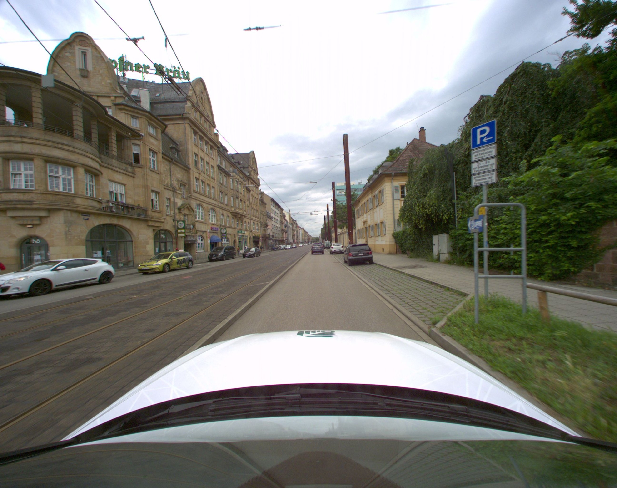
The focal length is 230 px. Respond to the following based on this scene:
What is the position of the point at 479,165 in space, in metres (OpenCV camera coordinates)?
(3.32, -1.51, 4.61)

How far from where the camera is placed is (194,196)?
3178cm

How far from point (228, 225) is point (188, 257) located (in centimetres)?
2688

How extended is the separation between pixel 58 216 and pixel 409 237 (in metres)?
23.4

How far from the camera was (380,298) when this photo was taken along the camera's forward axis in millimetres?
6222

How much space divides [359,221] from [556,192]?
29510 millimetres

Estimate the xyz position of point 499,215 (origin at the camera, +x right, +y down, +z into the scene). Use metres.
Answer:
(6.73, -0.98, 8.35)

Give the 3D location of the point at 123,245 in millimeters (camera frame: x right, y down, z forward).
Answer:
(-18400, 289, 22487)

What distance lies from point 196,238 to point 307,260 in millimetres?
20285

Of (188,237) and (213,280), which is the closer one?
(213,280)

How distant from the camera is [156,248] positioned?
2707 centimetres

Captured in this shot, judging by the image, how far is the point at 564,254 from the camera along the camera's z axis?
605cm

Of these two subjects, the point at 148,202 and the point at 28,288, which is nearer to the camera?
the point at 28,288

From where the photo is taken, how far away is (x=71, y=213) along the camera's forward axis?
15.3 m

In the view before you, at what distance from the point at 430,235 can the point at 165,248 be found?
2635cm

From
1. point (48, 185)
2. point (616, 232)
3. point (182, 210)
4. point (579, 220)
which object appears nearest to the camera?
point (616, 232)

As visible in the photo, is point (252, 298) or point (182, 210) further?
point (182, 210)

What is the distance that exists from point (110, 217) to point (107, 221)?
374 millimetres

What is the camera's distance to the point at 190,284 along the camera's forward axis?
9363mm

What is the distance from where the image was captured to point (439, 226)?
12539mm

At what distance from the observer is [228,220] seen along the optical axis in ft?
145

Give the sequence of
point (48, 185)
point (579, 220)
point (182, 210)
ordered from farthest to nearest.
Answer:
1. point (182, 210)
2. point (48, 185)
3. point (579, 220)

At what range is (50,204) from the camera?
47.3 feet
